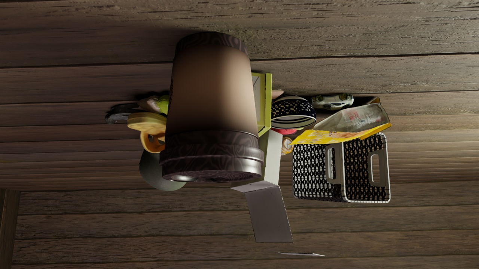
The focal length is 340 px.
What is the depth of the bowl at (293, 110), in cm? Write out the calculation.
Opposite edges: (271, 112), (315, 112)
Actual size ≈ 10.9 cm
Size in pixels = 315 - 271 = 44 px
Depth = focal length · actual size / size in pixels = 340 · 10.9 / 44 = 84.2 cm
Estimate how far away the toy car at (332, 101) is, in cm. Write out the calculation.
Opposite edges: (311, 104), (354, 100)
Actual size ≈ 10.6 cm
Size in pixels = √((354 - 311)² + (104 - 100)²) = 43 px
Depth = focal length · actual size / size in pixels = 340 · 10.6 / 43 = 83.8 cm
